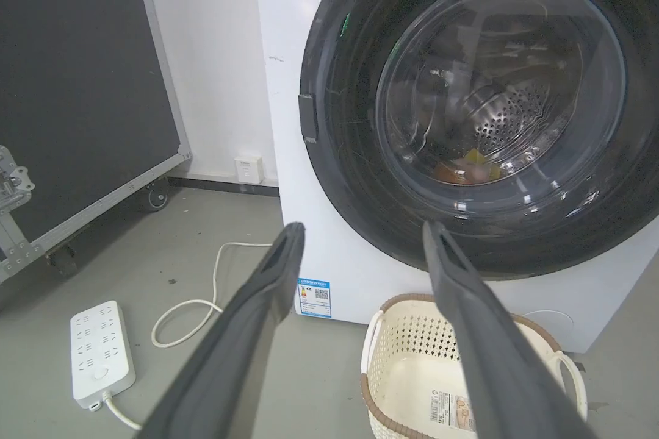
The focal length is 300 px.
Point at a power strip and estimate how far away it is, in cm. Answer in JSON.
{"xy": [102, 366], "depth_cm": 54.3}
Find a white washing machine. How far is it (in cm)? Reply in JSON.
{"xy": [519, 121], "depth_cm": 41.8}
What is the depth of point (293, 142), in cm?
44.1
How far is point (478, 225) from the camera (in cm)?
44.5
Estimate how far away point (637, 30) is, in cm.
30.0
